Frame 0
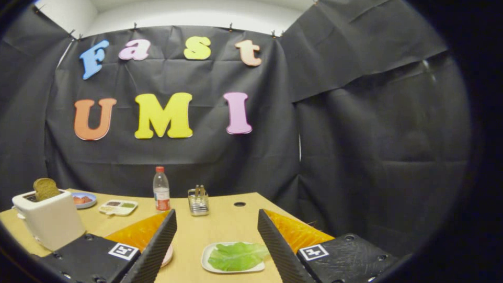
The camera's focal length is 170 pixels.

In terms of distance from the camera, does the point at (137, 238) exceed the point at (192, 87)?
no
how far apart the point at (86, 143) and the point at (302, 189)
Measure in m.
1.480 m
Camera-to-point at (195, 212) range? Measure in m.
0.576 m
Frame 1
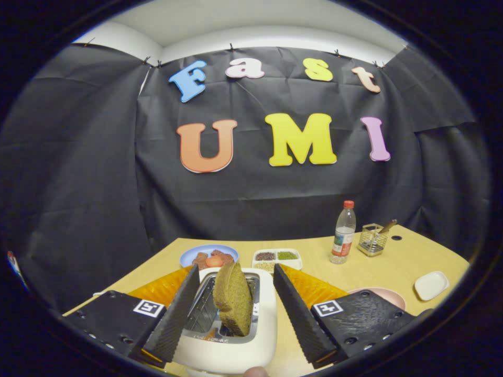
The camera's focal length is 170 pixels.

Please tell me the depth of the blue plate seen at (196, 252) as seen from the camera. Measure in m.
0.573 m
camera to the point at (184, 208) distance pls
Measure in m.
0.821 m
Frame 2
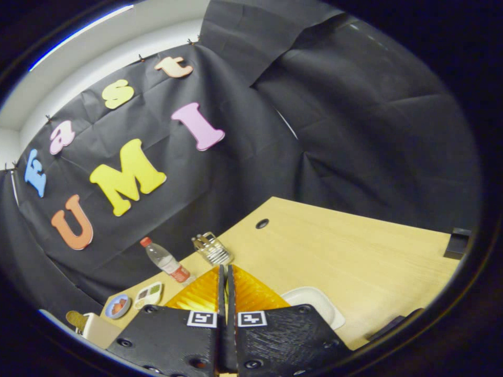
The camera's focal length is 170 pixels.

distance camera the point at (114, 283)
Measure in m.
0.561 m
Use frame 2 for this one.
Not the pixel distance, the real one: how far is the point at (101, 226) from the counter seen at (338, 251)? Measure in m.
1.008 m
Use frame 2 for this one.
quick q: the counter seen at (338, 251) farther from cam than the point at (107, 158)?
no
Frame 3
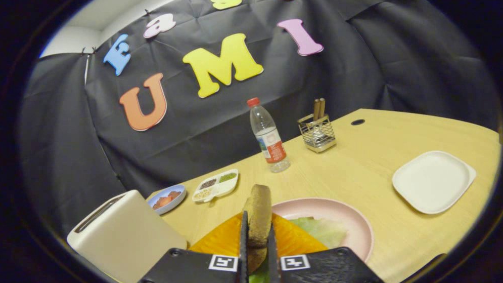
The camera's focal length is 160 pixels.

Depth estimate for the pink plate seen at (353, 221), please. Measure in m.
0.152 m
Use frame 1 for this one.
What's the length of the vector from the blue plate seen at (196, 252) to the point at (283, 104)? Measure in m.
0.912 m
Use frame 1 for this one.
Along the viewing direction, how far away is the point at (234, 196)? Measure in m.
0.826 m
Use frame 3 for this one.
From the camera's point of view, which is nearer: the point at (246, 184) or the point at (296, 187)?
the point at (296, 187)
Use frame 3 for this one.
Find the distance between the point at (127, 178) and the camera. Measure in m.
0.749 m
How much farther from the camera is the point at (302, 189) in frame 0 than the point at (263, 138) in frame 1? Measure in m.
0.300 m
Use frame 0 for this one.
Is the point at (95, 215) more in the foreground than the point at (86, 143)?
yes
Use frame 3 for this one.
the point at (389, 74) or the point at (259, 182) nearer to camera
the point at (259, 182)
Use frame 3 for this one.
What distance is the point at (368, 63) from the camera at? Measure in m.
0.685 m
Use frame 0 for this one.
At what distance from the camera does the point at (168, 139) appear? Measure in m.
0.903 m
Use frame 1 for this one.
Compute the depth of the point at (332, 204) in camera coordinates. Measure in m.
0.813 m
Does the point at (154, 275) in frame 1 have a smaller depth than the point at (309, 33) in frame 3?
yes
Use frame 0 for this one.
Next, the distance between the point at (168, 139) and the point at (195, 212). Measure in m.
0.540 m
